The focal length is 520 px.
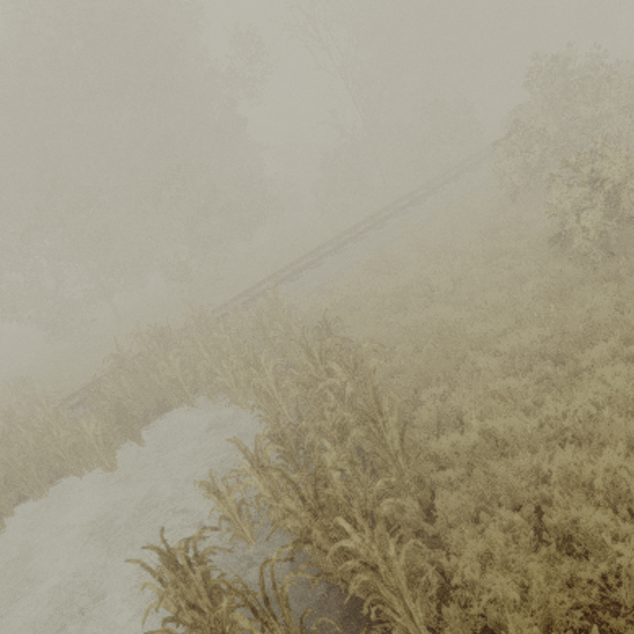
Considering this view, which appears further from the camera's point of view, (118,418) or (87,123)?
(87,123)

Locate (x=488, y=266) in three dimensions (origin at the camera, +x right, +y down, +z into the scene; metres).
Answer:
(3.98, -1.08, 13.18)

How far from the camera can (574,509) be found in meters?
5.11

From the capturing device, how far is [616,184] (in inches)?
425

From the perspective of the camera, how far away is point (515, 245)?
12980 millimetres

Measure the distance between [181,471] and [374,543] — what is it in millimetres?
7020

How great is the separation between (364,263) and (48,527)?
12304 mm

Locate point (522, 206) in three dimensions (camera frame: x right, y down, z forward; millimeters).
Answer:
(5848, -3044, 16488)

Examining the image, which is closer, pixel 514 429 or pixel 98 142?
pixel 514 429

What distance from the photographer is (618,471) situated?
5.47m

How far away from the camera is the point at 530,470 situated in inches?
248

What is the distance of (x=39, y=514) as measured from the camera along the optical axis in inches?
460

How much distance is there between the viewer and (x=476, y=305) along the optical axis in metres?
11.4

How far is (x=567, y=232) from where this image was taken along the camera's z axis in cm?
1221

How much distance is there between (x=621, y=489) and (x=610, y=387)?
1.81 meters

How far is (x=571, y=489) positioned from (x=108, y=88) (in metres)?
22.5

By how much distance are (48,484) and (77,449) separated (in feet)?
5.27

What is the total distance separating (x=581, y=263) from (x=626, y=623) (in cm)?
813

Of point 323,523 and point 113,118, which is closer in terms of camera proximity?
point 323,523

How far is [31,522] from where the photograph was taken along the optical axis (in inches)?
451

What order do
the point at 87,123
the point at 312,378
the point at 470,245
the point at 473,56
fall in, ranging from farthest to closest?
the point at 473,56, the point at 87,123, the point at 470,245, the point at 312,378

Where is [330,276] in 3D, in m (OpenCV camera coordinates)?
(0.35, -1.26, 18.21)

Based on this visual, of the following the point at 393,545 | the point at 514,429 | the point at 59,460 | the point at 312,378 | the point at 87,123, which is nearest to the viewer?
the point at 393,545
